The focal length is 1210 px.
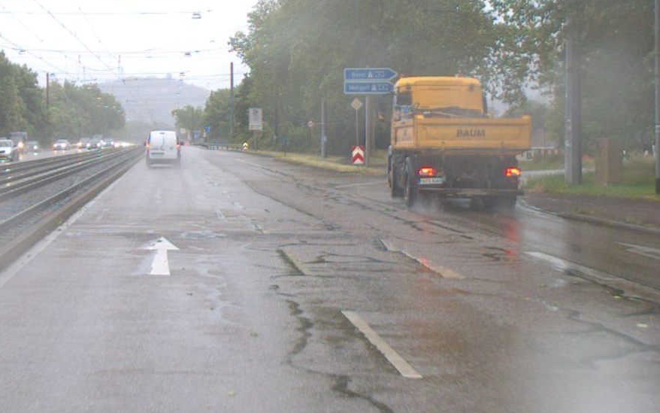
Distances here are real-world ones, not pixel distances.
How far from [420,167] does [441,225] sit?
4875 millimetres

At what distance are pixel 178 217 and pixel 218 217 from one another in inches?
32.1

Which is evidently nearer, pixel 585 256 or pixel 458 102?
pixel 585 256

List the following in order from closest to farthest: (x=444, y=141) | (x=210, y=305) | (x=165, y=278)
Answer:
(x=210, y=305)
(x=165, y=278)
(x=444, y=141)

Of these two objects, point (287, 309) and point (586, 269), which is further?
point (586, 269)

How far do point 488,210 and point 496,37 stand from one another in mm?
41271

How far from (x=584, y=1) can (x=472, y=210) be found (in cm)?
1157

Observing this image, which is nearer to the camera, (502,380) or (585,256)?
(502,380)

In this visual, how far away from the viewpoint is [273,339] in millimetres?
9489

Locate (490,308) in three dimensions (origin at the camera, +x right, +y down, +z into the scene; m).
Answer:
(1.48, 0.90, 11.55)

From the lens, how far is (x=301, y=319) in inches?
419

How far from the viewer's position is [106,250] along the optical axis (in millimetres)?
16416

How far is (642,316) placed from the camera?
11.4 metres

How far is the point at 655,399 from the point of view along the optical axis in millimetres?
7581

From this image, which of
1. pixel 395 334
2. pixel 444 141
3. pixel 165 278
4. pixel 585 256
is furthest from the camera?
pixel 444 141

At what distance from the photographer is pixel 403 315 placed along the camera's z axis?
36.2ft

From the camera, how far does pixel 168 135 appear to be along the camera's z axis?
195 feet

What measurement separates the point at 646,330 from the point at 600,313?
1219 mm

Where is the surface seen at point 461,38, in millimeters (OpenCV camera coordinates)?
(7103, -8688, 66425)

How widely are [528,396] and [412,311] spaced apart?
11.5 feet

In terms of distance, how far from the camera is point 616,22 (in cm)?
3654

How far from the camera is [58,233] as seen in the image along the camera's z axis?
18623 millimetres

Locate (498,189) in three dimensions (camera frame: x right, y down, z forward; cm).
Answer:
(358, -36, 2649)
